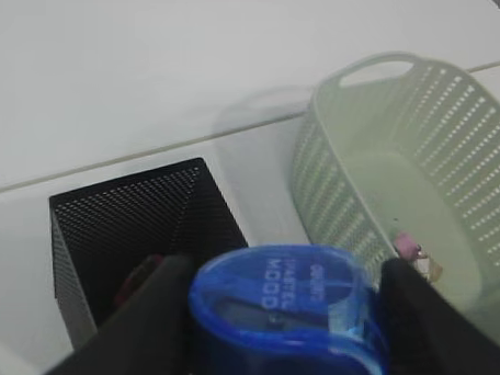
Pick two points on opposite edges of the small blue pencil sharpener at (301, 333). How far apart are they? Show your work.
Real size ~ 3.3 cm
Edges: (195, 333), (381, 333)
Apparent size = 381 - 195 = 186 px
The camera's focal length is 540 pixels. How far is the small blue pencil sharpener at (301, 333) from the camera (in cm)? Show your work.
Depth = focal length * real size / apparent size = 540 * 3.3 / 186 = 9.6 cm
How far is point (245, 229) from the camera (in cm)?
37.0
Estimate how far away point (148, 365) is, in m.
0.078
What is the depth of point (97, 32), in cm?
43.5
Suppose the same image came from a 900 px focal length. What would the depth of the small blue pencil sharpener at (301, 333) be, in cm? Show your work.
Depth = focal length * real size / apparent size = 900 * 3.3 / 186 = 16.0 cm
